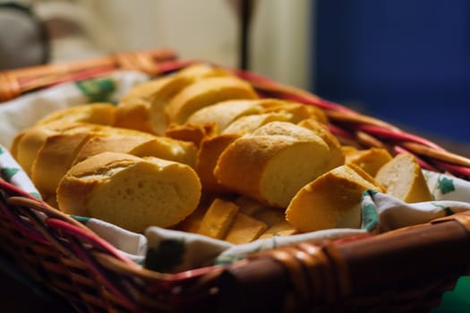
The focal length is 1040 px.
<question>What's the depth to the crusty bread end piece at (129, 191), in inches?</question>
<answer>20.1</answer>
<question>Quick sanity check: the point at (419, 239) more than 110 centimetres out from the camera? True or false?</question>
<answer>false</answer>
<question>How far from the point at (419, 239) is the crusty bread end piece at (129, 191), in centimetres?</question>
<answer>14.9</answer>
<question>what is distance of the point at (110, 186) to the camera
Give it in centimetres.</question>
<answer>50.6</answer>
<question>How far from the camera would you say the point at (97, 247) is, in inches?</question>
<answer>17.9</answer>
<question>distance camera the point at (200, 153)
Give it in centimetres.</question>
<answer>55.0</answer>
